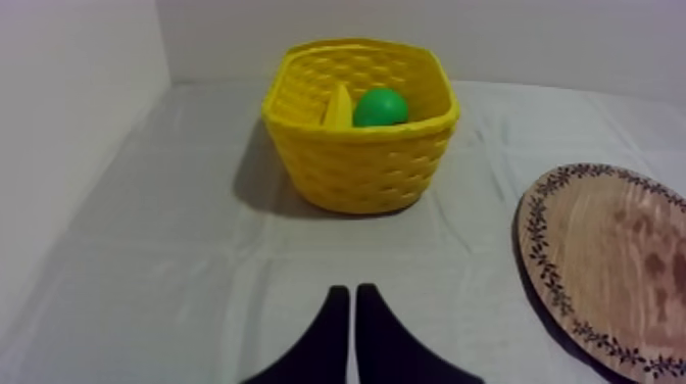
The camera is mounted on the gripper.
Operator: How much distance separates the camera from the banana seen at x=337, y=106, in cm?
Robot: ~49.0 centimetres
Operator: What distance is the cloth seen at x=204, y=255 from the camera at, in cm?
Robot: ~36.6 centimetres
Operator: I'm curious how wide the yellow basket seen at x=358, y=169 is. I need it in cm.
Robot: ~17.4 centimetres
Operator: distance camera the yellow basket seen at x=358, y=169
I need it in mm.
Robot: ~352 millimetres
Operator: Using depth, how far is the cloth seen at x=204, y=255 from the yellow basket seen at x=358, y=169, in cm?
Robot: ~17.0 centimetres
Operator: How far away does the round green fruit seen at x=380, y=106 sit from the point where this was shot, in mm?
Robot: ~457 millimetres
